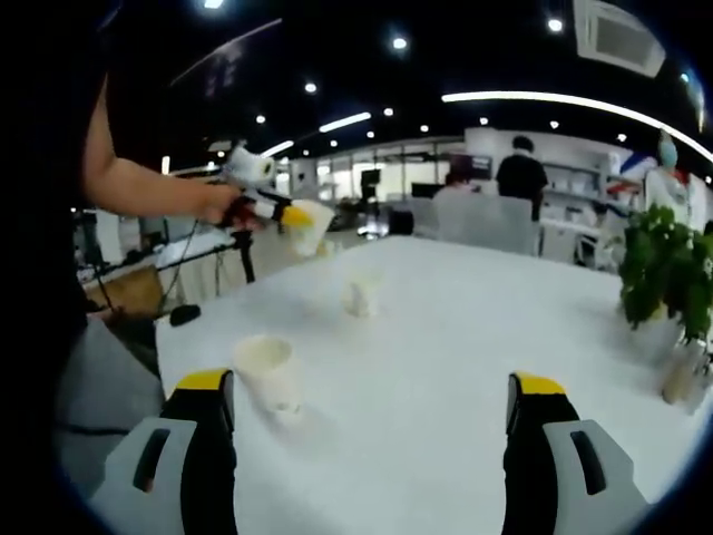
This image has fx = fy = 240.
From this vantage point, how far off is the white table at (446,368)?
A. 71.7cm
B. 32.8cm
B. 32.8cm

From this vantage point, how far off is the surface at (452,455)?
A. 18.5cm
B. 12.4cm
A. 18.5cm

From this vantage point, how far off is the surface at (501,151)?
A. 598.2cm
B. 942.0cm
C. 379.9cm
C. 379.9cm

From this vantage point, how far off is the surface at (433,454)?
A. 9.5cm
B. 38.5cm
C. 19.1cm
C. 19.1cm

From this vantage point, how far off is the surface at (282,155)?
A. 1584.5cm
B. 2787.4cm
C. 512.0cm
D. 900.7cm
C. 512.0cm

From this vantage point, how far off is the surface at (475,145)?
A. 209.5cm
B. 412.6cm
B. 412.6cm

